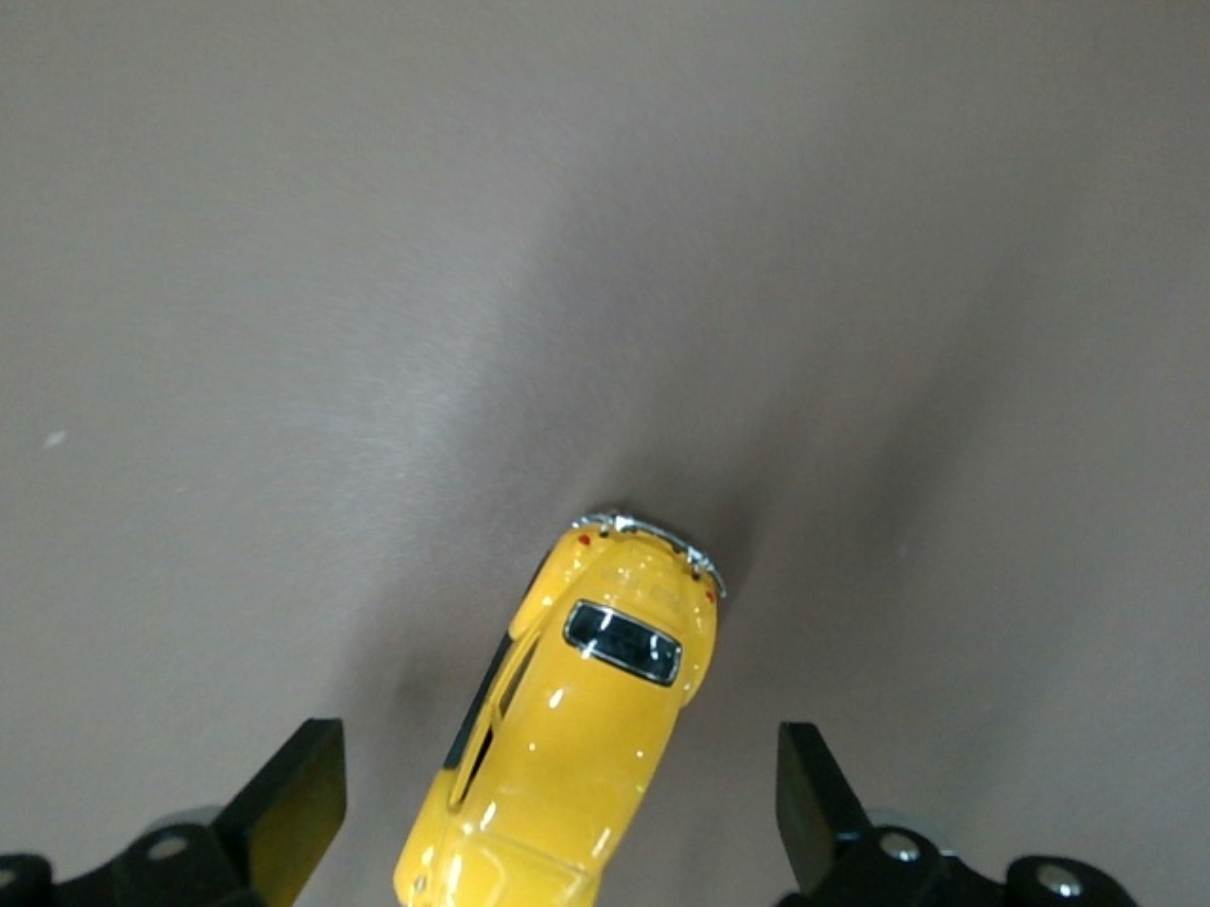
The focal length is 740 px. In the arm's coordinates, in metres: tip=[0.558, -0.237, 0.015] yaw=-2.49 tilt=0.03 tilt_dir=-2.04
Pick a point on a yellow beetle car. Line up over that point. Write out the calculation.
Yellow beetle car: pixel (579, 747)
Going straight down, the gripper lands at: (564, 738)
Gap right in the picture ≈ 0.004 m
Gap up in the picture ≈ 0.007 m
Picture right, in the arm's axes = (cos(yaw), sin(yaw)) = (cos(-2.49), sin(-2.49)) = (-0.795, -0.606)
Picture up, in the arm's axes = (-sin(yaw), cos(yaw)) = (0.606, -0.795)
Move = gap right × picture right + gap up × picture up = 0.004 × (-0.795, -0.606) + 0.007 × (0.606, -0.795) = (0.001, -0.008) m
New position = tip + move = (0.558, -0.237) + (0.001, -0.008) = (0.559, -0.245) m
Length of the move = √(0.001² + (-0.008)²) = 0.008 m
Lined up before the move (within 0.02 m)? 0.008 < 0.02, so yes
